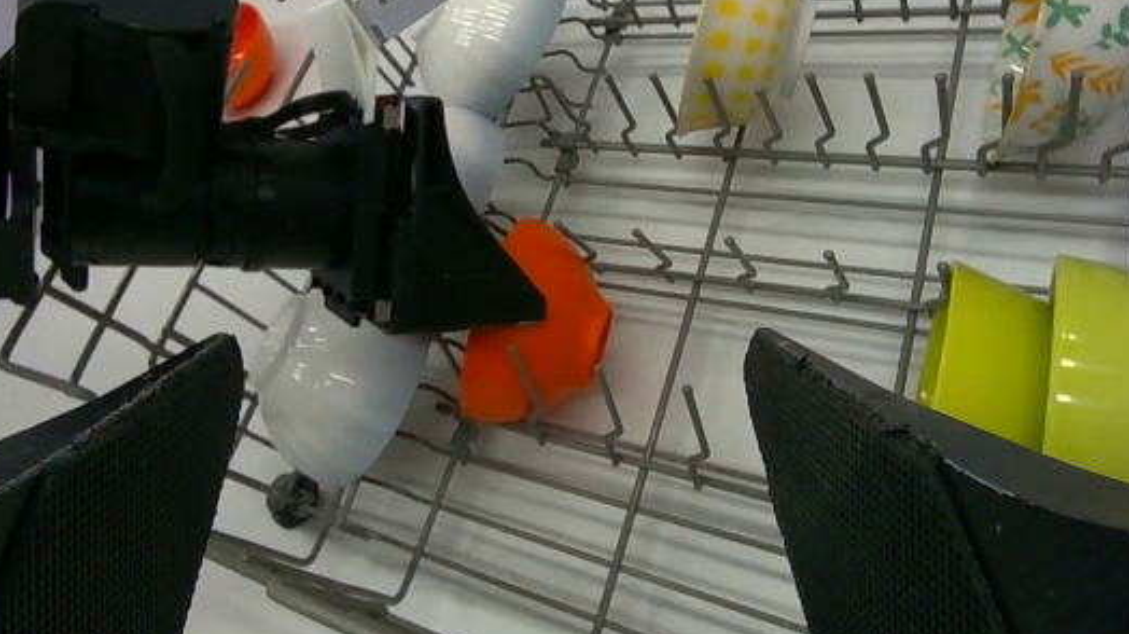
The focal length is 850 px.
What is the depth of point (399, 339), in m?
0.438
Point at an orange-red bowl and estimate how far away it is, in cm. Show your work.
Position in the image: (537, 333)
Edges: (508, 423), (575, 243)
Size in the image = √((575 − 508)² + (423 − 243)²) = 192 px
Physical size ≈ 10.0 cm
Distance = focal length × physical size / size in the image = 850 × 10.0 / 192 = 44.3 cm
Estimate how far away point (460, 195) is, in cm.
35.4
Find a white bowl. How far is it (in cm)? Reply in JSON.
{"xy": [335, 376], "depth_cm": 42.7}
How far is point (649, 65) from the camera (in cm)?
57.3
